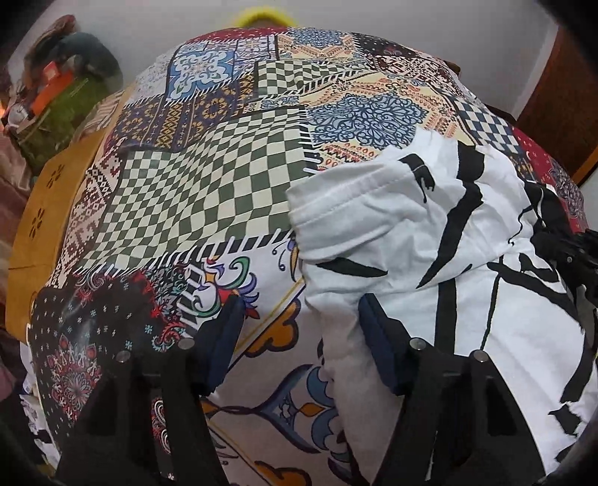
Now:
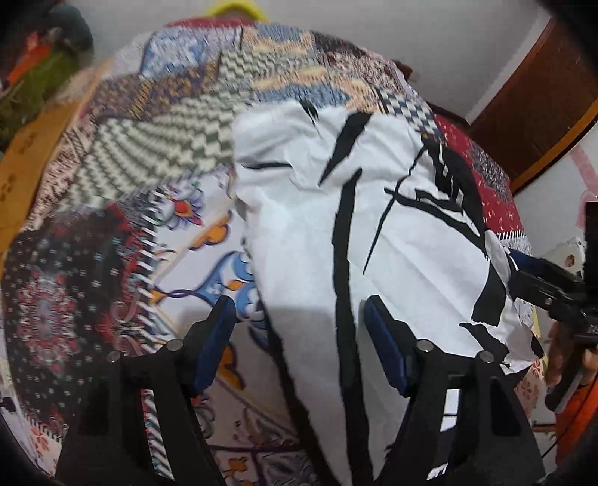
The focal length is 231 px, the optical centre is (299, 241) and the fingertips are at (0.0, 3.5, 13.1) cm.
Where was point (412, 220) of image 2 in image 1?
[518, 304]
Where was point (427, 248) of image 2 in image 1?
[533, 337]
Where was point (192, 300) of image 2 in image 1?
[255, 420]
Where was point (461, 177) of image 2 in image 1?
[556, 229]
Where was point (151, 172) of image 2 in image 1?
[186, 228]
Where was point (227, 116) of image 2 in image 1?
[275, 147]
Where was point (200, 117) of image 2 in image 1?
[242, 149]
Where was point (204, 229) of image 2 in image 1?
[262, 324]
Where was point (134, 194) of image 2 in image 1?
[166, 262]
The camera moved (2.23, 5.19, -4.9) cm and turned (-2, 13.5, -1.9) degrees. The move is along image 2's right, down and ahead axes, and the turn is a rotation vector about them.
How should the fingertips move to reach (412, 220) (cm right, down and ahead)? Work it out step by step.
Same point in image 1: (518, 304)
Lens distortion: too large to triangulate
Depth ≈ 14.9 cm
Right of the camera ≈ 8.0 cm
Down from the camera ≈ -1.5 cm
From the fingertips = (right, down, depth) − fingertips = (8.0, -1.5, 14.9) − (0.0, 3.5, 13.1) = (8.0, -5.0, 1.8) cm
Between the fingers? no
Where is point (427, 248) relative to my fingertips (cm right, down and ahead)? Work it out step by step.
Same point in image 1: (533, 337)
Lens distortion: too large to triangulate
Depth ≈ 13.9 cm
Right of the camera ≈ 8.7 cm
Down from the camera ≈ 0.5 cm
From the fingertips = (right, down, depth) − fingertips = (8.7, 0.5, 13.9) − (0.0, 3.5, 13.1) = (8.7, -3.0, 0.8) cm
Between the fingers? no
